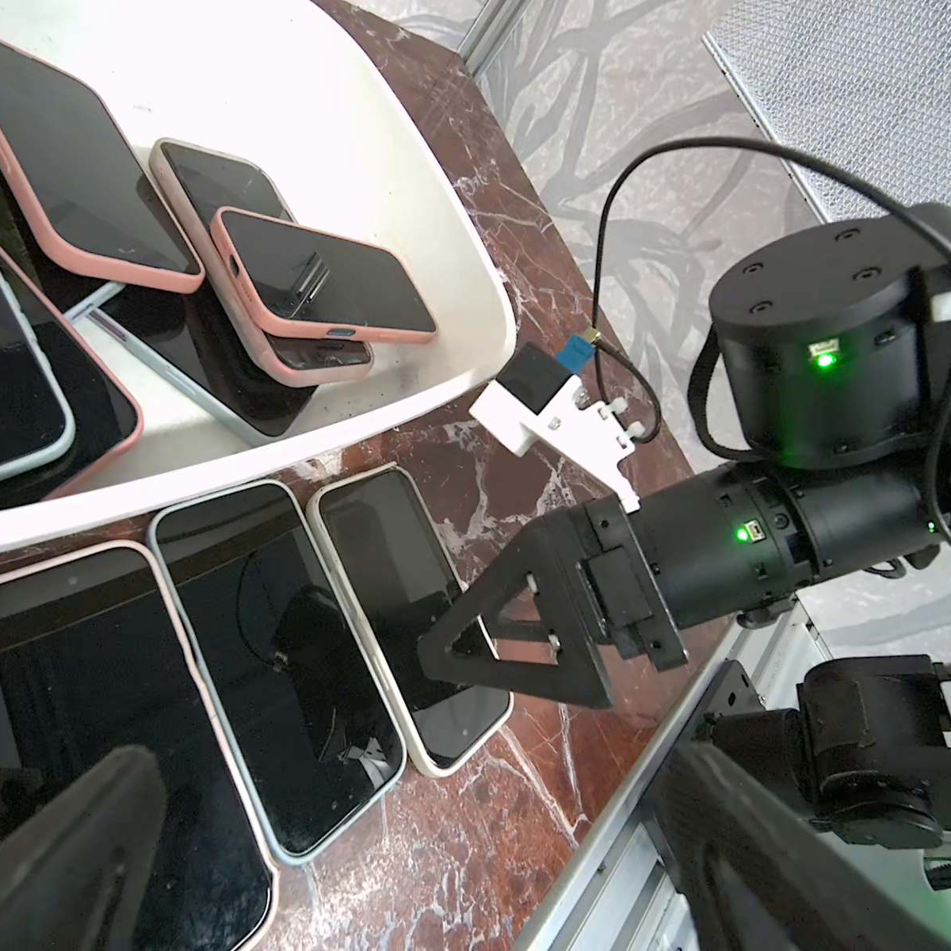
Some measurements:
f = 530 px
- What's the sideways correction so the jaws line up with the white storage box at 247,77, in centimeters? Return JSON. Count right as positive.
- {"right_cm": -11.1}
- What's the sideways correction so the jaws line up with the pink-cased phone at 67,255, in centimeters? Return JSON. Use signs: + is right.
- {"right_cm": -14.1}
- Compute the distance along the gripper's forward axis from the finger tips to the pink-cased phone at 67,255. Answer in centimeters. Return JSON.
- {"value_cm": 17.1}
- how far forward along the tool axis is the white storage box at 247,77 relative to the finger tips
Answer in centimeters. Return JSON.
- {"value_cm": 37.9}
